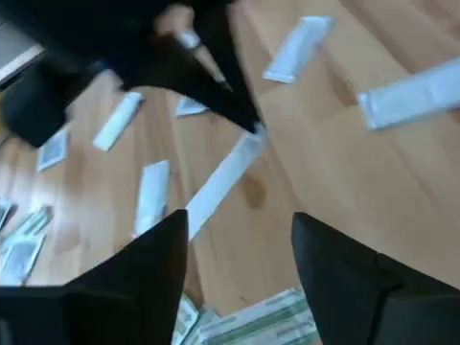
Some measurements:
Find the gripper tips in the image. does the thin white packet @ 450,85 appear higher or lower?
The thin white packet @ 450,85 is higher in the image.
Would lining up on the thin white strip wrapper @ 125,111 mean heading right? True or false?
False
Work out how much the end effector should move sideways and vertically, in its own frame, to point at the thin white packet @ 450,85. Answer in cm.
It's 16.9 centimeters right and 4.0 centimeters up in the gripper's frame.
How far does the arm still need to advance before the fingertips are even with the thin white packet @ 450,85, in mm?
I'd say 150 millimeters.
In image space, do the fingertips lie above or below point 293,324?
In the 2D image, the fingertips are above point 293,324.
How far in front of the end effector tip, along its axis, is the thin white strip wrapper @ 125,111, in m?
Still 0.324 meters.
